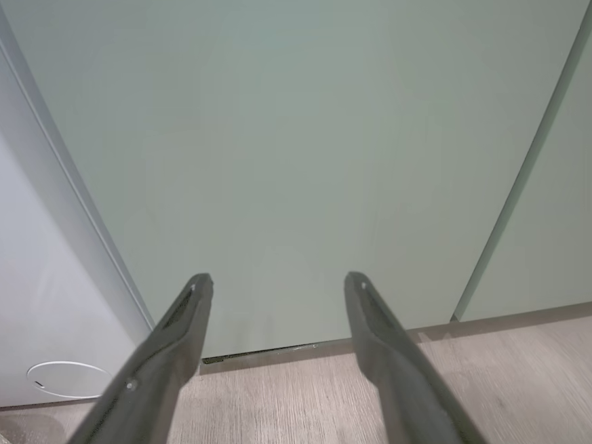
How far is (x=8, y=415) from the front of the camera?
1.570 ft

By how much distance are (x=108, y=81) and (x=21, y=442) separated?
22.38 inches

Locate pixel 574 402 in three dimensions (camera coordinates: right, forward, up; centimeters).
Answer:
(43.4, 49.7, -28.0)

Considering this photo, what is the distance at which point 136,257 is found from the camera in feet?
1.114

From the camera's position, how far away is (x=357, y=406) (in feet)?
1.643

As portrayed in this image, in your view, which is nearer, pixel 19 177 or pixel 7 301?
pixel 19 177

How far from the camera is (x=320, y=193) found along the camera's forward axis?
0.333 m

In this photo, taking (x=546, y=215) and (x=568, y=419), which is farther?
(x=568, y=419)

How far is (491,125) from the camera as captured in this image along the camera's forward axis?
32.4cm

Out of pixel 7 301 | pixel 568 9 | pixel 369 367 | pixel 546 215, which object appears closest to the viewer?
pixel 369 367

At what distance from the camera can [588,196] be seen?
398 millimetres

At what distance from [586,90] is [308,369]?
1.655 feet

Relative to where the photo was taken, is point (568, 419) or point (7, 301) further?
point (568, 419)

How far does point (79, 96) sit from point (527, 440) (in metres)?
0.674

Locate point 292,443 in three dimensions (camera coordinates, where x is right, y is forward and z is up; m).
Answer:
(-0.004, 0.458, -0.326)

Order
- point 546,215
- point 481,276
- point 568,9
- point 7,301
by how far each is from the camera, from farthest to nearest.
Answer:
point 481,276 > point 546,215 > point 7,301 > point 568,9

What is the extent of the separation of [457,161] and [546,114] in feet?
0.285

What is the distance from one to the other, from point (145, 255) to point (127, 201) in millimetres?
67

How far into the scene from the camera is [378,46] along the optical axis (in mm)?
265

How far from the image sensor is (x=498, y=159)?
34.8cm

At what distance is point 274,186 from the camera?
0.319m

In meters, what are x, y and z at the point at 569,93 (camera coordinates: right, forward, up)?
(0.246, 0.317, 0.116)

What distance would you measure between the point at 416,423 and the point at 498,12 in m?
0.310
